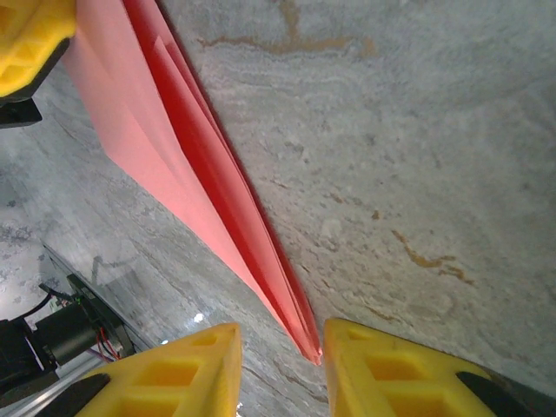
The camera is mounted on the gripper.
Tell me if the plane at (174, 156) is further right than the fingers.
no
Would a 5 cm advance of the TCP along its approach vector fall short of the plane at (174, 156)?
no
